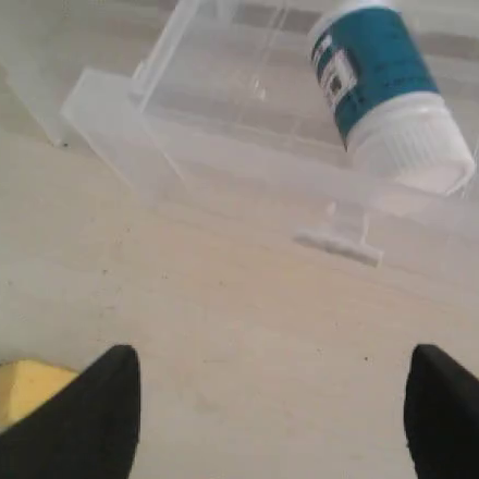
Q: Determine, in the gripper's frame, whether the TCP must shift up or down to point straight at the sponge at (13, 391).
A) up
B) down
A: B) down
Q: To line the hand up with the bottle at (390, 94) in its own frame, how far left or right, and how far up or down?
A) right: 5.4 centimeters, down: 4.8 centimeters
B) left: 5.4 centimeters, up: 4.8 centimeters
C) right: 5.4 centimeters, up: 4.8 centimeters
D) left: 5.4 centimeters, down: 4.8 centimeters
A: C) right: 5.4 centimeters, up: 4.8 centimeters
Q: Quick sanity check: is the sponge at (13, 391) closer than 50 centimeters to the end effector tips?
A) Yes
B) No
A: A) Yes
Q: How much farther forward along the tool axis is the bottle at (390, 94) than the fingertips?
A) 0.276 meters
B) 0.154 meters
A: B) 0.154 meters
